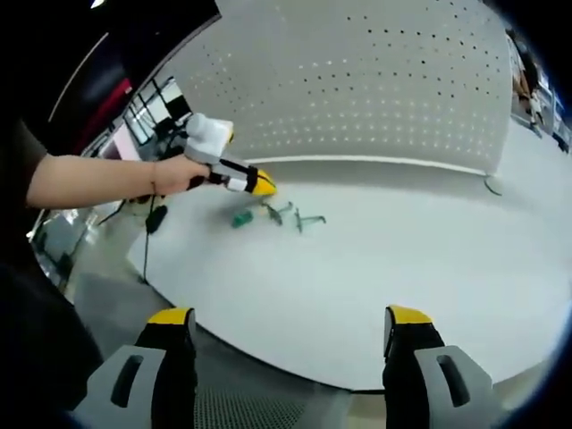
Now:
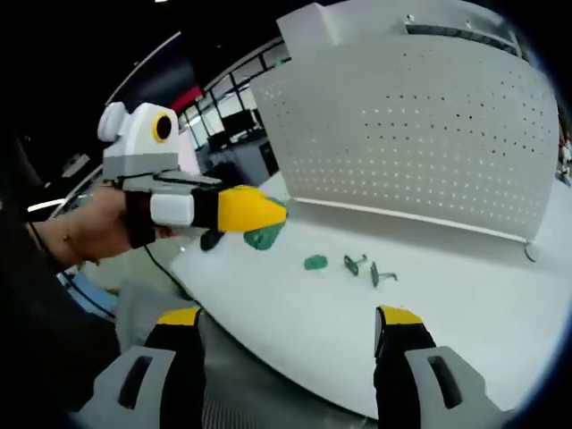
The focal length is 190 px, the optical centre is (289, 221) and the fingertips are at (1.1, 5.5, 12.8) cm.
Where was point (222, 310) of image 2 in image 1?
[168, 286]
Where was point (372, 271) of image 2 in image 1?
[295, 216]
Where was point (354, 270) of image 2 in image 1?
[278, 219]
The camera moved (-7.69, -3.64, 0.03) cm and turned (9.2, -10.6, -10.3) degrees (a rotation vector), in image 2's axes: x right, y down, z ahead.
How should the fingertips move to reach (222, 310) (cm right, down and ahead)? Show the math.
Match in image 1: (168, 286)
Lens distortion: too large to triangulate
Depth by eye ≈ 32.4 cm
Right of the camera ≈ -13.1 cm
Down from the camera ≈ 17.3 cm
From the fingertips = (right, down, depth) - fingertips = (-13.1, 17.3, 32.4) - (1.1, 5.5, 12.8) = (-14.2, 11.8, 19.6) cm
Is that point where the fingertips would close? no
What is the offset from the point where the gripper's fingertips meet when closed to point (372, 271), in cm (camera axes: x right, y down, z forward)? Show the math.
Match in image 1: (295, 216)
Lens distortion: too large to triangulate
Depth by eye ≈ 29.1 cm
Right of the camera ≈ 13.9 cm
Down from the camera ≈ 8.4 cm
From the fingertips = (right, down, depth) - fingertips = (13.9, 8.4, 29.1) - (1.1, 5.5, 12.8) = (12.8, 2.9, 16.3) cm
Is that point where the fingertips would close? no
